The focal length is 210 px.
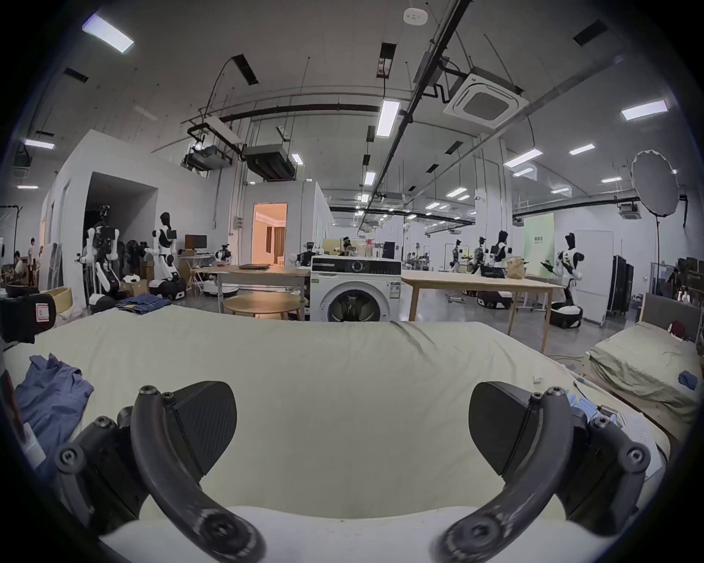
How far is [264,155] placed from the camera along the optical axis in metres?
4.416

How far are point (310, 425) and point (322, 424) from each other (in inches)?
0.89

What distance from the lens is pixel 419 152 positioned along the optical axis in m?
7.202

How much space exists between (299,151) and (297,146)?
43.7cm

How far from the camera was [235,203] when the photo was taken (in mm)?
5382

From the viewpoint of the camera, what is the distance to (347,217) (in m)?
8.430

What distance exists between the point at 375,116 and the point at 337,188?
4.076 meters

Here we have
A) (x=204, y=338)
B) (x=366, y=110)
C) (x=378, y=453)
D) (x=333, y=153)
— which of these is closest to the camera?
(x=378, y=453)

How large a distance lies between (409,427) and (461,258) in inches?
268.27

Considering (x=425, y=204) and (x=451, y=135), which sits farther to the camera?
(x=425, y=204)

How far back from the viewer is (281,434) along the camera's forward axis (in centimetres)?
28.0

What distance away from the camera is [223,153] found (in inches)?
169.96

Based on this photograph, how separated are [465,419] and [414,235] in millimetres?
8252

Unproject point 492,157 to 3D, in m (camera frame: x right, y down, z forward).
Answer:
(4.628, -4.071, 5.034)

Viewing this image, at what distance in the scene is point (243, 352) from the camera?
557 mm

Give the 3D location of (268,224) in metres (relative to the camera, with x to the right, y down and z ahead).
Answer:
(-2.963, -2.037, 6.843)

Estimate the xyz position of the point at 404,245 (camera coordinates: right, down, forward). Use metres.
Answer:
(2.069, -1.444, 7.986)

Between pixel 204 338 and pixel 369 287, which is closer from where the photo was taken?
pixel 204 338

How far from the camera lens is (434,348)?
648 millimetres

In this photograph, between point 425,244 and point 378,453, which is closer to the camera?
point 378,453

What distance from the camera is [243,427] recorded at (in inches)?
10.86

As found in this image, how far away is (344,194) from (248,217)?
4.495 m

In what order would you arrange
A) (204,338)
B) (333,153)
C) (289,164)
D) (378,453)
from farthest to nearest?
(333,153) → (289,164) → (204,338) → (378,453)
